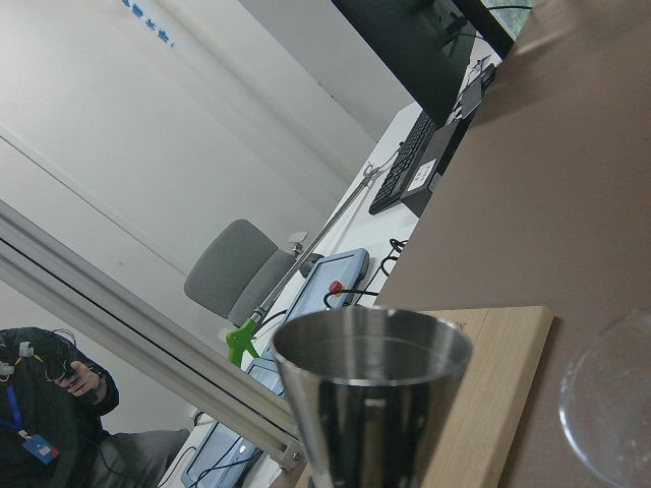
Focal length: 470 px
Query: What's the z-distance of the point at (334, 175) from the camera?
Result: 2.7 meters
Query: Compared with the point at (399, 171), is the point at (222, 237) farther from the camera? (Y/N)
Result: Y
Query: Please verify whether the lens is less than 0.48 meters from the point at (609, 81). (Y/N)
Result: N
Query: What's the camera depth reading for the point at (271, 140)?
Result: 2.7 meters
Query: Please report the distance between the lens and the point at (361, 286).
Result: 1.0 meters
